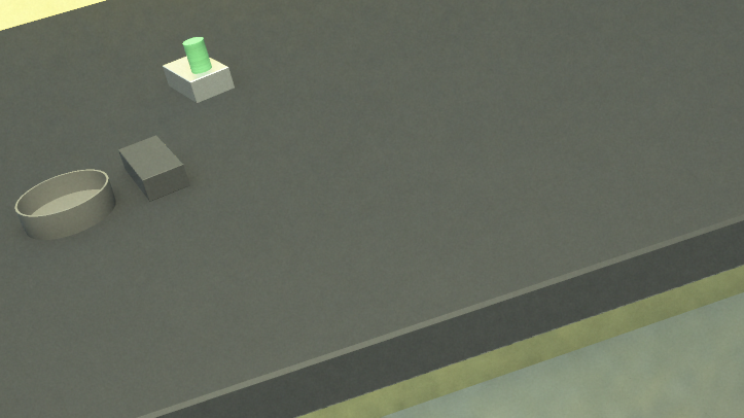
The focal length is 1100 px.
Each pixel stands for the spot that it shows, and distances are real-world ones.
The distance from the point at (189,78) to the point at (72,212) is 8.2 inches.
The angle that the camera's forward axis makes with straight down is 63 degrees.
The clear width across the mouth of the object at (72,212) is 2.4 inches.
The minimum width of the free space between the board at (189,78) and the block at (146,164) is 3.7 inches.
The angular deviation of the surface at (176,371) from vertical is 90 degrees.
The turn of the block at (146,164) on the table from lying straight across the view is 64 degrees.
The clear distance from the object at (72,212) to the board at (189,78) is 5.7 inches.
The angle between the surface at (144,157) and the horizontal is 0 degrees.
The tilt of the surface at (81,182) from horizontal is 88 degrees.
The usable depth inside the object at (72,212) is 0.6 inches.
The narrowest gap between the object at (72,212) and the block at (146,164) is 0.7 inches.
